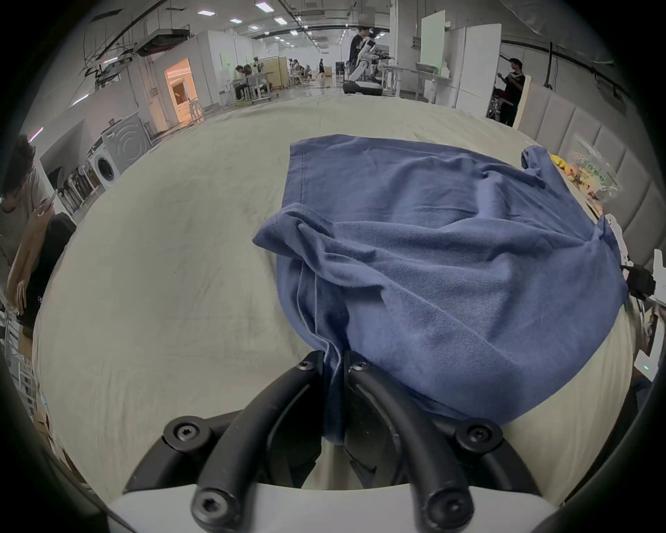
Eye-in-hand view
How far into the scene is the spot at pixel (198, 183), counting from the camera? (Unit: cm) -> 20.7cm, roughly.
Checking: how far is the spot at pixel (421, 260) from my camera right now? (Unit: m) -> Estimated at 0.115m.
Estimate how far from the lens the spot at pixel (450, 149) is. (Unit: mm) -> 207mm, roughly.
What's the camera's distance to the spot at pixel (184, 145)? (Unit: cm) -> Roughly 36.0cm from the viewpoint.
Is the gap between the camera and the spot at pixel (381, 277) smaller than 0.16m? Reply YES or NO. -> YES
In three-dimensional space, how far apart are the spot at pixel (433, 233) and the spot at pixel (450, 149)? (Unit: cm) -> I'd say 19.0cm.
